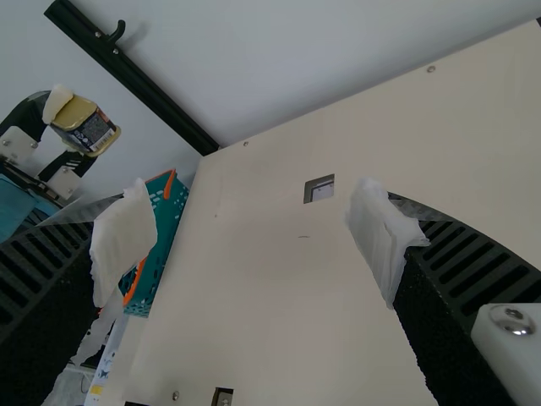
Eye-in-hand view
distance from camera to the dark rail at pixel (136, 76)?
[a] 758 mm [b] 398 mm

a

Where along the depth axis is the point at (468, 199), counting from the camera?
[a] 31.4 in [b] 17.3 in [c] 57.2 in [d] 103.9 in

b

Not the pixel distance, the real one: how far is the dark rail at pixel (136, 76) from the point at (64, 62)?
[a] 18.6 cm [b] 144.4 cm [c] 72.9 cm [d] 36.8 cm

a

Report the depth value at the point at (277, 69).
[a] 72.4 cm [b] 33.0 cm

a

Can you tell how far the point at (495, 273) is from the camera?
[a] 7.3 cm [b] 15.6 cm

a

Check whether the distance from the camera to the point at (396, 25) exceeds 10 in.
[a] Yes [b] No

a

